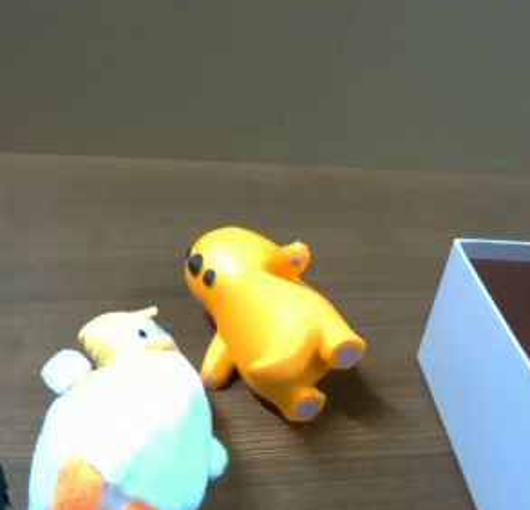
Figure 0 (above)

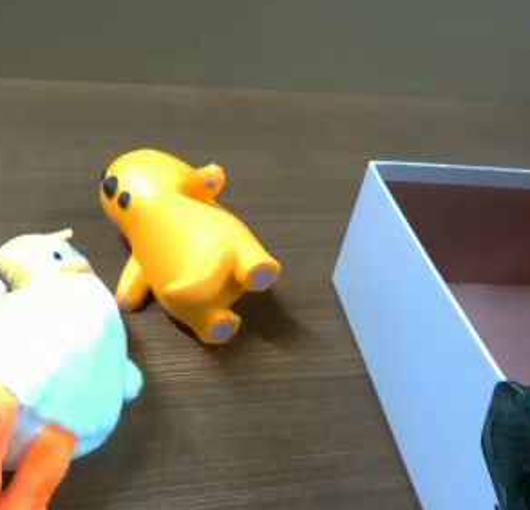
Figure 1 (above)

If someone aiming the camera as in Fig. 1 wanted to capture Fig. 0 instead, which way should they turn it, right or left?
left
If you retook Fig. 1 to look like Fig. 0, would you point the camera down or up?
up
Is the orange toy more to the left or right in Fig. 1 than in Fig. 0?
left
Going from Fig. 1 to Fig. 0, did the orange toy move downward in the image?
yes
